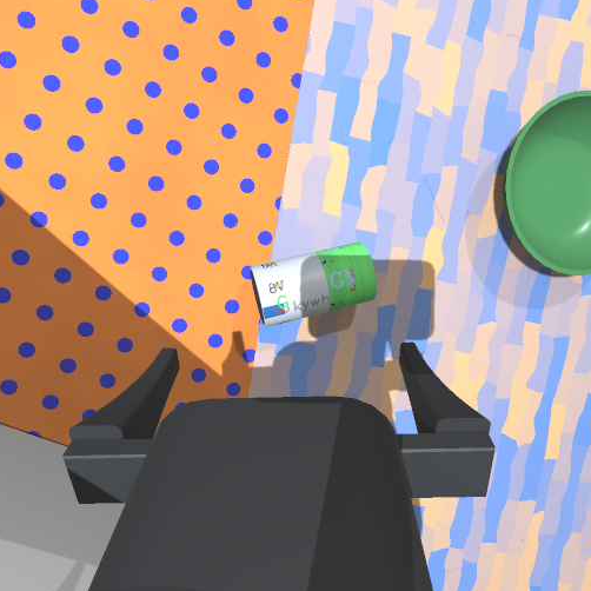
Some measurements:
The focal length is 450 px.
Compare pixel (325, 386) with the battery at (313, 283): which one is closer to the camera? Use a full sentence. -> When pixel (325, 386) and the battery at (313, 283) are compared by distance to the camera, the closer is the battery at (313, 283).
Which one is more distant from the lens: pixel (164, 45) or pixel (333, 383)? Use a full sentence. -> Of the two, pixel (164, 45) and pixel (333, 383), the farther is pixel (333, 383).
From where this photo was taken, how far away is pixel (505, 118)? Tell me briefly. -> Along the camera's viewing axis, pixel (505, 118) is 26.9 centimeters out.
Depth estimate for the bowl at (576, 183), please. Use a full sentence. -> In this image, the depth of the bowl at (576, 183) is roughly 27.9 centimeters.
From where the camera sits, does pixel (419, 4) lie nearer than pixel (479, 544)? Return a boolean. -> True
